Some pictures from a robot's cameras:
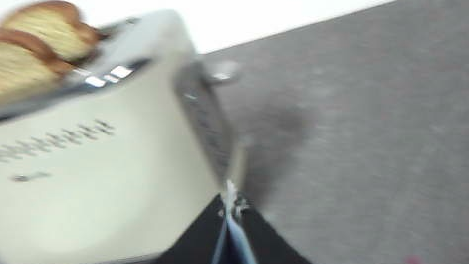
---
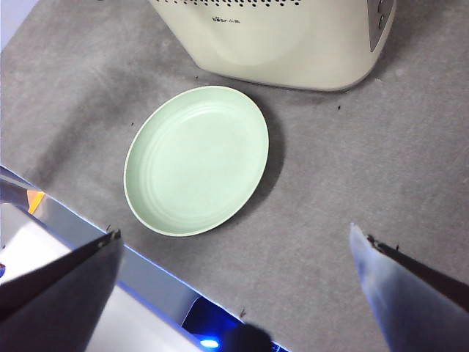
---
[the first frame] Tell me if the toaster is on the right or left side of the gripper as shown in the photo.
Left.
